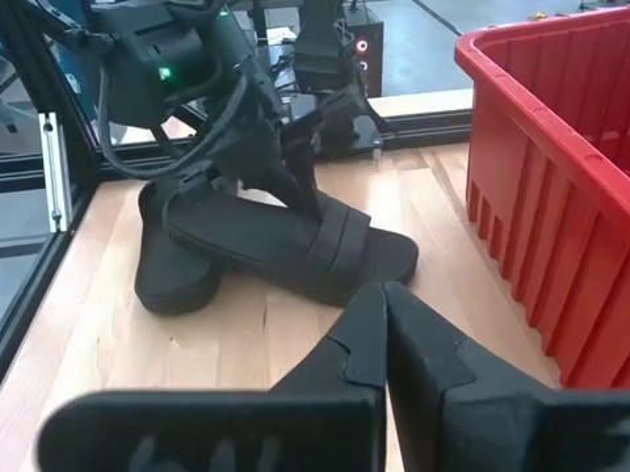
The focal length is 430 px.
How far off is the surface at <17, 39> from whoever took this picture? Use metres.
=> It's about 0.512 meters away.
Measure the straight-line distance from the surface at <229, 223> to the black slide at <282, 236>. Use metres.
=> About 0.067 meters, straight-line.
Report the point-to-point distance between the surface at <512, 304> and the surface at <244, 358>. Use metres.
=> 0.263 meters
